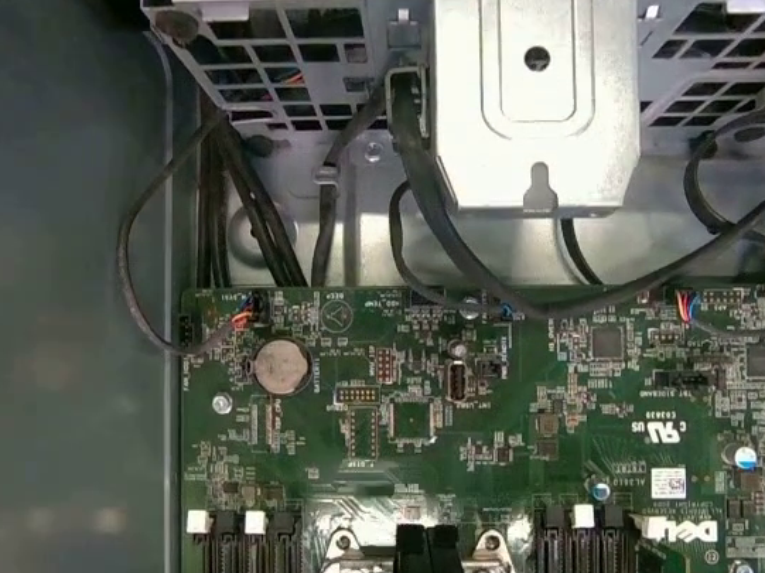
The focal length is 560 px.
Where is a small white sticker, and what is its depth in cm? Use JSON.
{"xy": [669, 483], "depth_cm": 20.9}
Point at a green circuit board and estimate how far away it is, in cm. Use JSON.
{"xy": [317, 425], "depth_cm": 21.3}
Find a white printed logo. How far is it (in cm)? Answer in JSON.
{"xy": [678, 531], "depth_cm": 20.9}
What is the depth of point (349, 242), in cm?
22.9
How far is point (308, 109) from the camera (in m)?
0.202
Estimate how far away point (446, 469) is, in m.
0.211
